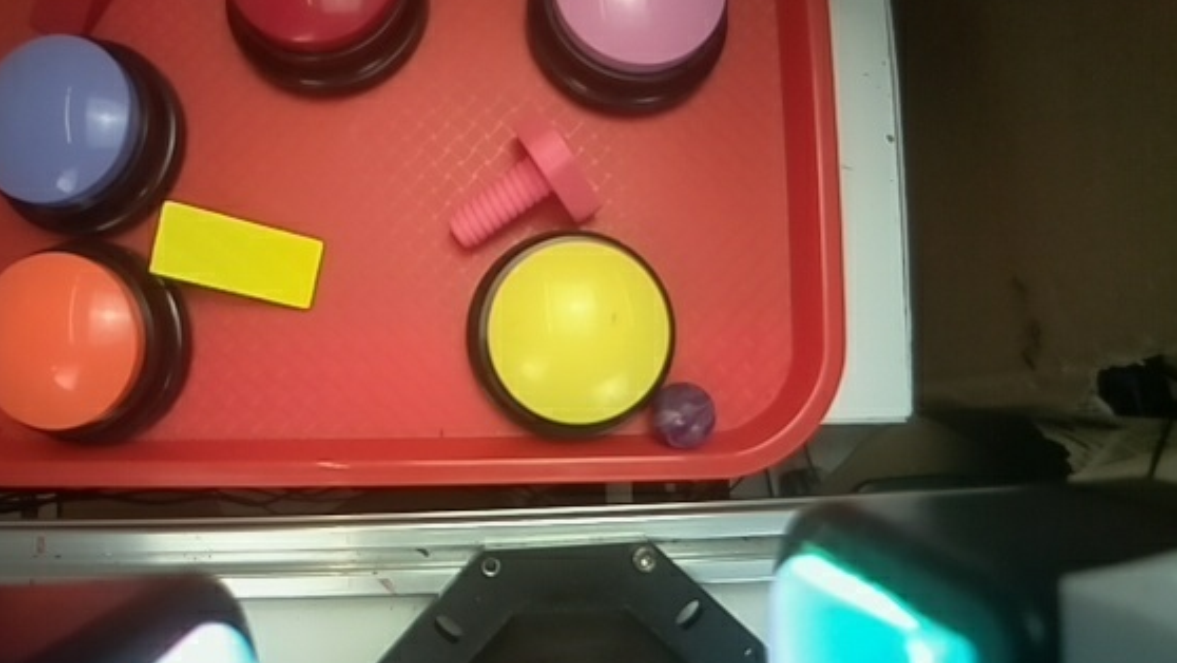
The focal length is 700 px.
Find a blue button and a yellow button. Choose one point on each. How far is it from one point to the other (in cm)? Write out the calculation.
Blue button: at (64, 121), depth ≈ 26.0 cm
Yellow button: at (574, 328), depth ≈ 26.5 cm
Difference in the image plane ≈ 21.4 cm
Depth difference = 26.5 - 26.0 = 0.5 cm
Total distance = sqrt(difference in the image plane^2 + depth difference^2) = sqrt(21.4^2 + 0.5^2) = 21.4 cm
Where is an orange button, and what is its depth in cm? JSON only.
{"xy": [64, 336], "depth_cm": 25.8}
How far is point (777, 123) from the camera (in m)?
0.302
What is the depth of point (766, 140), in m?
0.302
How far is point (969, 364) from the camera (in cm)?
28.6
